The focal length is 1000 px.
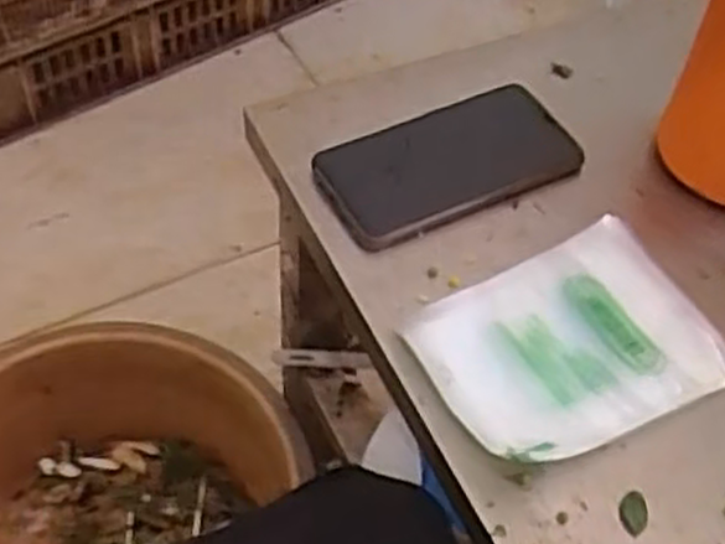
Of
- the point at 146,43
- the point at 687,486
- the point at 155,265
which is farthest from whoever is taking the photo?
the point at 146,43

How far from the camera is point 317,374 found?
0.771 metres

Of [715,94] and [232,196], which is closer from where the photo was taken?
[715,94]

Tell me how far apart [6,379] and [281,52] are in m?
0.736

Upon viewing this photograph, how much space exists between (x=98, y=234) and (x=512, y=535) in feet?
2.719

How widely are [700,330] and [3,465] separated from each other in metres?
0.678

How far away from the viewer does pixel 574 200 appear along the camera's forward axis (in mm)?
598

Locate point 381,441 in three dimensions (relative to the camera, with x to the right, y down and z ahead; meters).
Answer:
(0.014, 0.124, 0.727)

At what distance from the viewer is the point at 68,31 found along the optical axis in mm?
1223

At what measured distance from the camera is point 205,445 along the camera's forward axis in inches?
36.72

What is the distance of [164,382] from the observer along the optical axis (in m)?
0.917

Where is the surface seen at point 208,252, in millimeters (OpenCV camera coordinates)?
(-180, -23, 1174)

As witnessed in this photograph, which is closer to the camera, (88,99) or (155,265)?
(155,265)

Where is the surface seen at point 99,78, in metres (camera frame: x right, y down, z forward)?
(-0.342, -0.252, 1.310)

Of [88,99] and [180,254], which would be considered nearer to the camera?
[180,254]

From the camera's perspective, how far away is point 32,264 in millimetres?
1145

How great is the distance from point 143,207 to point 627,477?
840mm

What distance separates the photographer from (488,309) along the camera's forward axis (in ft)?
1.732

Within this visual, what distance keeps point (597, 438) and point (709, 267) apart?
0.498 ft

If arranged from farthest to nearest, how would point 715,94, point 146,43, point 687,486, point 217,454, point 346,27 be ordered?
point 346,27 > point 146,43 > point 217,454 > point 715,94 > point 687,486

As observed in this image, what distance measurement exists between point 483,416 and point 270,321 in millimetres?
655

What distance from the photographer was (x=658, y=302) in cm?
54.1

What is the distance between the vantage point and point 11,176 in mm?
1226
